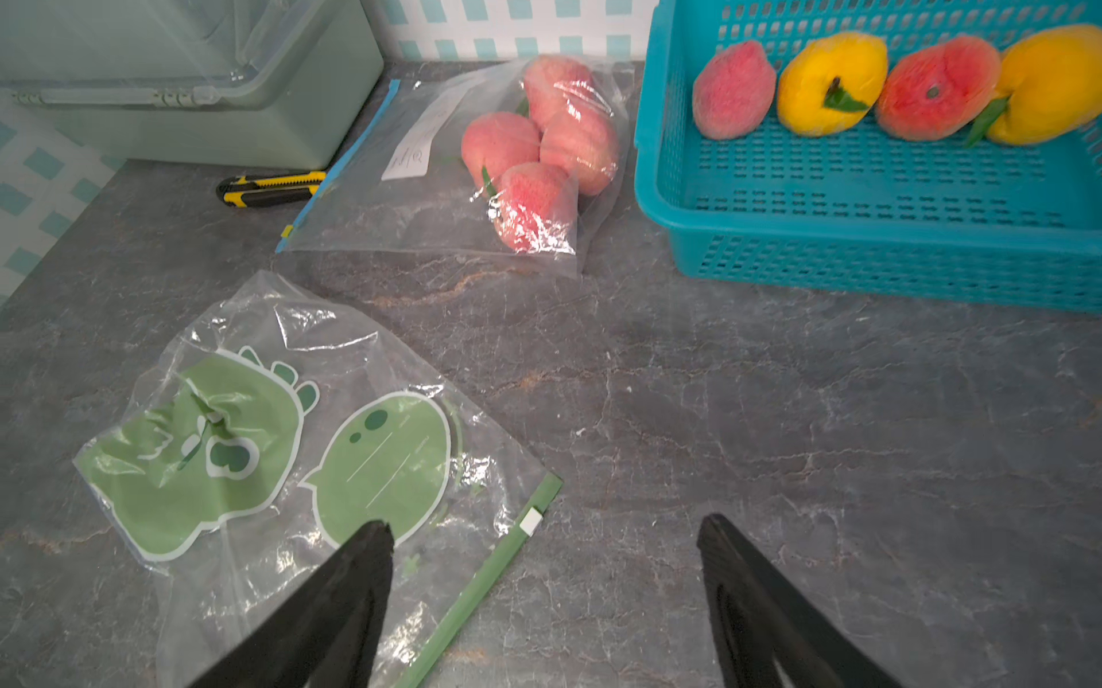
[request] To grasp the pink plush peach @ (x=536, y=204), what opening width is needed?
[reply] 65 millimetres
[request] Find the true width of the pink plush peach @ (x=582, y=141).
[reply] 70 millimetres
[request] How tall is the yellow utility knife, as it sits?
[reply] 19 millimetres
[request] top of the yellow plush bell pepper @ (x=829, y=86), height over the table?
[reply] 71 millimetres
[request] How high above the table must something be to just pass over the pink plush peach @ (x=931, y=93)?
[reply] 68 millimetres
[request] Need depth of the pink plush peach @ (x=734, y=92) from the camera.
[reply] 323 millimetres
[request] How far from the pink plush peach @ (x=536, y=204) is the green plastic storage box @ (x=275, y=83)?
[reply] 294 millimetres
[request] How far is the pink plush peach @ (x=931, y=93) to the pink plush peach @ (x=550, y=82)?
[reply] 300 millimetres
